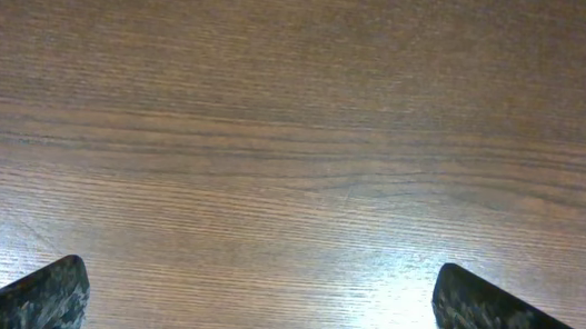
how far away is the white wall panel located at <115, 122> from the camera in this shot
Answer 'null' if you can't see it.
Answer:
null
Find the depth of point <259, 259>.
Answer:
approximately 20.4 cm
What's the as-the-crow-flies distance from point <552, 95> to the brown wood-grain counter located at <268, 83>? Answer 'null' if you can't see it.
Answer:
approximately 16.0 cm
